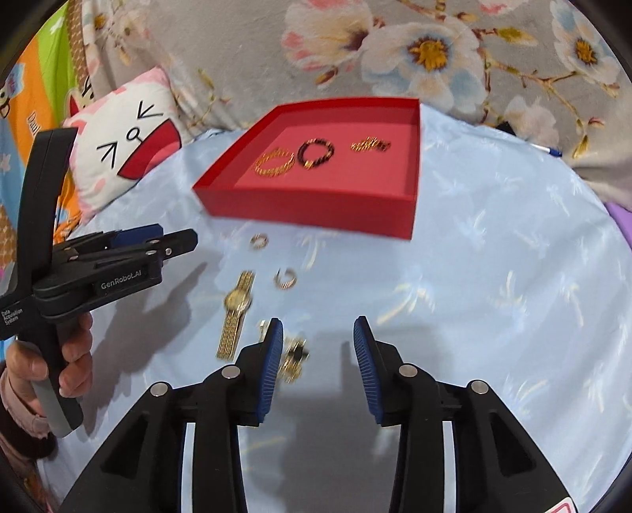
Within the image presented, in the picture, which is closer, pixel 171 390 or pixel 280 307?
pixel 171 390

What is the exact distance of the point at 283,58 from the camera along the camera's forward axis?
34.2cm

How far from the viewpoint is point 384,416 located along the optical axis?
6.3 cm

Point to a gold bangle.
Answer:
[275, 162]

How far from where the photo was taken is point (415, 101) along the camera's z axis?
0.914 ft

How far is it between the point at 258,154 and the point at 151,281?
0.294 meters

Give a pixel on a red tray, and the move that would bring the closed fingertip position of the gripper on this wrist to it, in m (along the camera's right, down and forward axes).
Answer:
[312,209], offset (-0.006, -0.086, 0.084)

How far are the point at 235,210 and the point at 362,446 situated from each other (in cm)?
24.7

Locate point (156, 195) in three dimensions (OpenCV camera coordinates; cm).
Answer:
(-30.3, -13.0, 37.3)

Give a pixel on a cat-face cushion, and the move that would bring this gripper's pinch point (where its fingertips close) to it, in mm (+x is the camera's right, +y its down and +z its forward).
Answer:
(126, 146), offset (-455, -319, 267)

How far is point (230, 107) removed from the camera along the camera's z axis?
47.3 centimetres

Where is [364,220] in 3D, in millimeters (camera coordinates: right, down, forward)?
(40, -38, 203)

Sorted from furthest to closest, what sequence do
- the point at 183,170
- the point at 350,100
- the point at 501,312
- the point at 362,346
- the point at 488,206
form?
the point at 183,170 > the point at 350,100 > the point at 488,206 > the point at 501,312 > the point at 362,346

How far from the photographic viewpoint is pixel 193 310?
19.0 centimetres

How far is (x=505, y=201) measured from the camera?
0.693ft

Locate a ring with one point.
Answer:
(370, 145)

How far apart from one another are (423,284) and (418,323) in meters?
0.035

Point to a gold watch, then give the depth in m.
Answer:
(237,312), 0.179 m

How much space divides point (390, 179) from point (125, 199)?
1.787 feet

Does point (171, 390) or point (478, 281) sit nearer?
point (171, 390)

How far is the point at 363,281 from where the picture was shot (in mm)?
186

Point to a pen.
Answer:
[548,150]

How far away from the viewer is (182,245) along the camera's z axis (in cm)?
17.0
